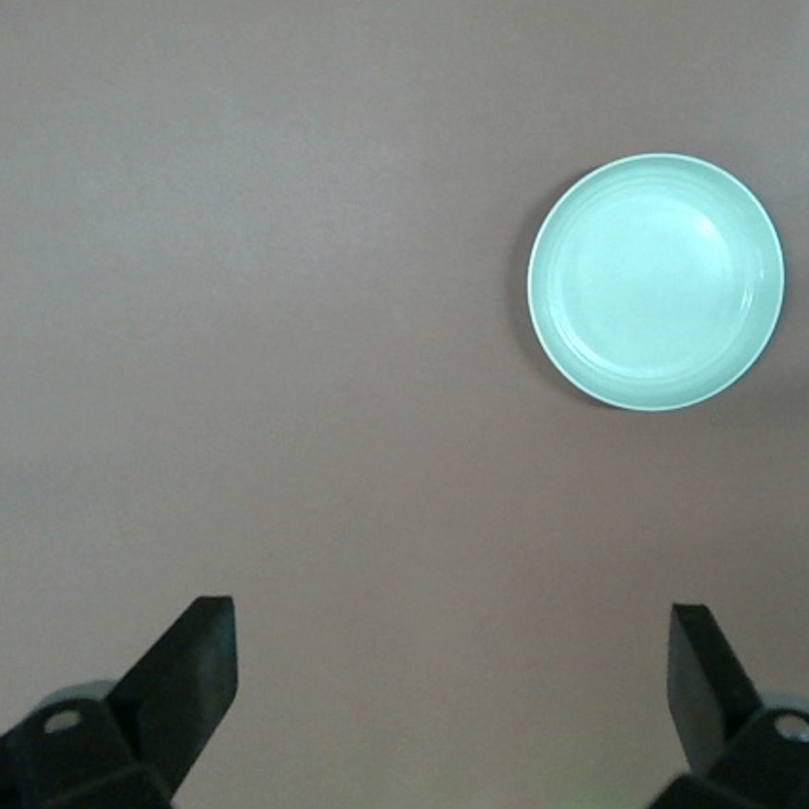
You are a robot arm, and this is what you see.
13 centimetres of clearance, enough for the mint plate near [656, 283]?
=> Nope
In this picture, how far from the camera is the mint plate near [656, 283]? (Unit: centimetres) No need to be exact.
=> Approximately 59 centimetres
